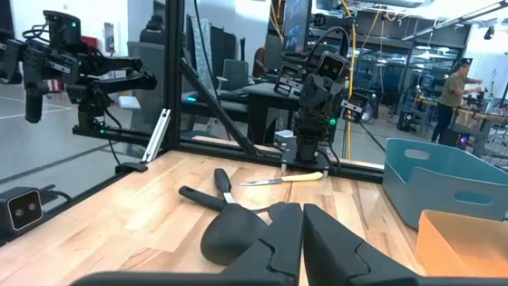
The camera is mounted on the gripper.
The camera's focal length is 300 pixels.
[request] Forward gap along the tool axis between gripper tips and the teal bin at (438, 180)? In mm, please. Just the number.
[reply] 342
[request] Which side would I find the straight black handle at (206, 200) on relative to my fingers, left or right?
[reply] left
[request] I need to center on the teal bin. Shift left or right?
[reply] right
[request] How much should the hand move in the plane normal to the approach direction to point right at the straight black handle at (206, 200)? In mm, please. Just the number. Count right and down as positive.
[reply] [-134, 179]
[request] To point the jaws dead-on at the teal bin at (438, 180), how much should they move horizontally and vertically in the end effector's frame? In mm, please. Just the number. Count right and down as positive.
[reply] [251, 134]
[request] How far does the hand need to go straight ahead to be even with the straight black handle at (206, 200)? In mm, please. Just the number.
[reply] 358
